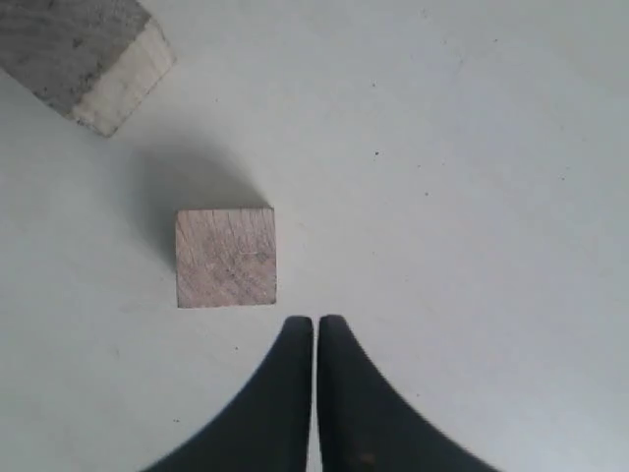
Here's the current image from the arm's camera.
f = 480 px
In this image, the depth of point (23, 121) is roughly 217 mm.
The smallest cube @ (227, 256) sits 185 mm from the camera.
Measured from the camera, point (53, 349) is 223 mm away.
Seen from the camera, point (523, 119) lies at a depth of 243 mm.
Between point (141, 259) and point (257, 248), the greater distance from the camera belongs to point (141, 259).
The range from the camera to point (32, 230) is 219 mm.
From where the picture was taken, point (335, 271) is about 235 mm away.
